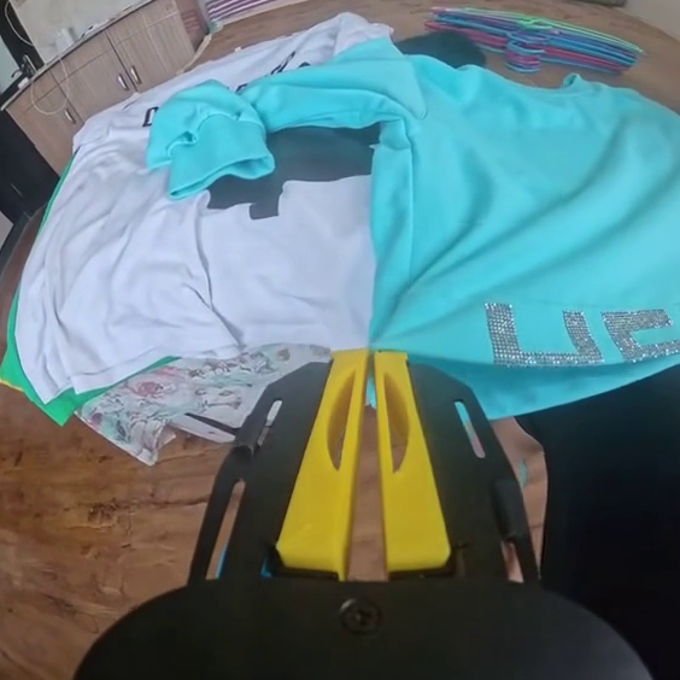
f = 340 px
How far is the spot at pixel (311, 216) from me, looking through this camera? A rough figure will do. Answer: 28cm
What's the spatial distance between the spot at pixel (104, 458) and the spot at pixel (620, 209)? A rough figure will do. Answer: 146cm
How distant is the spot at pixel (244, 391) from the spot at pixel (229, 410)? A rough figure will do. Answer: 6cm
